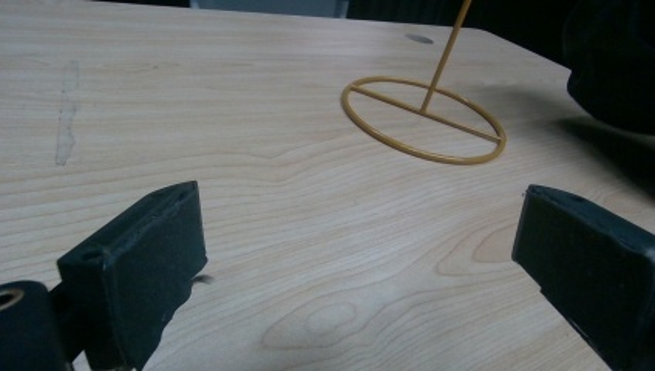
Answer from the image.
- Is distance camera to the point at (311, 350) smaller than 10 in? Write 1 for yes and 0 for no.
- 1
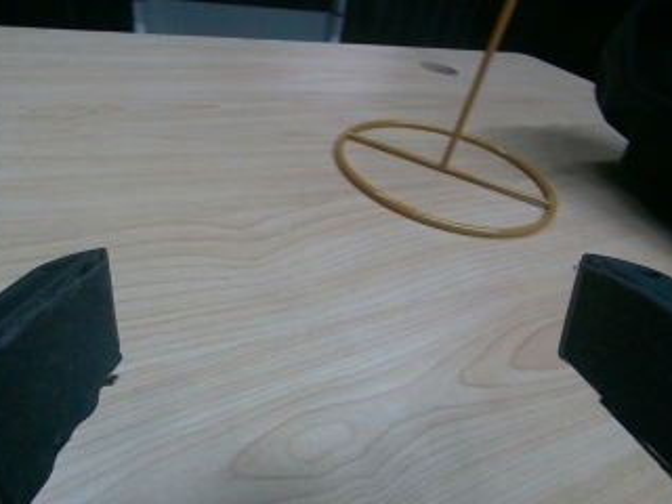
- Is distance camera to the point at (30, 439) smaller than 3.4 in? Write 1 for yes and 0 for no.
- 1
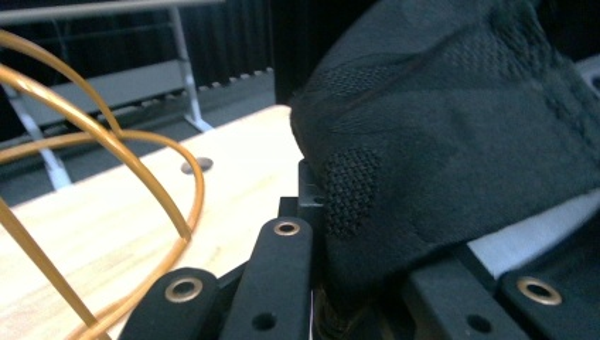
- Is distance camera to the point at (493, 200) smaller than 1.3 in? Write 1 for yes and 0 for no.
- 0
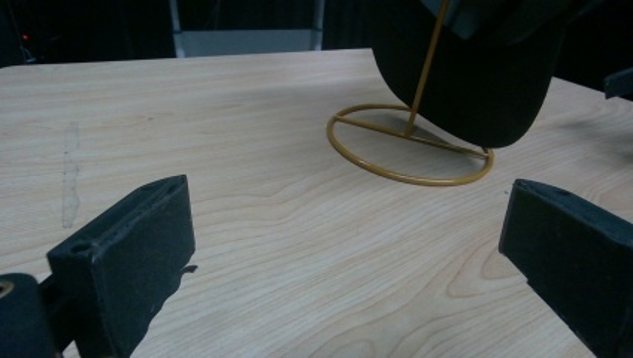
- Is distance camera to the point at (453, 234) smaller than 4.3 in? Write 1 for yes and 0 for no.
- 0
